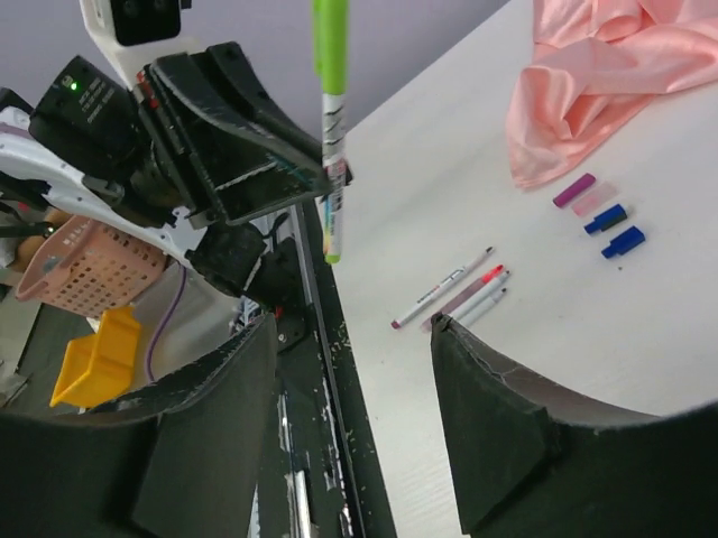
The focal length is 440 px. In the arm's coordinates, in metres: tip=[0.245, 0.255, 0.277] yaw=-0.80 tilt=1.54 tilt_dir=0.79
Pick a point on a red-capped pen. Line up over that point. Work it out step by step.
Red-capped pen: pixel (482, 280)
Where the gripper would land: (561, 469)
Error right in the picture ≈ -0.027 m
Error up in the picture ≈ 0.180 m
Picture right, in the arm's axes = (cos(yaw), sin(yaw)) = (cos(-0.80), sin(-0.80)) = (0.697, -0.717)
Picture up, in the arm's axes = (-sin(yaw), cos(yaw)) = (0.717, 0.697)
Move = error right · picture right + error up · picture up = -0.027 · (0.697, -0.717) + 0.180 · (0.717, 0.697) = (0.110, 0.145) m
Target = tip + move = (0.245, 0.255) + (0.110, 0.145) = (0.355, 0.400) m
Length of the move = √(0.110² + 0.145²) = 0.182 m
Already lined up (within 0.02 m)? 0.182 ≥ 0.02, so no
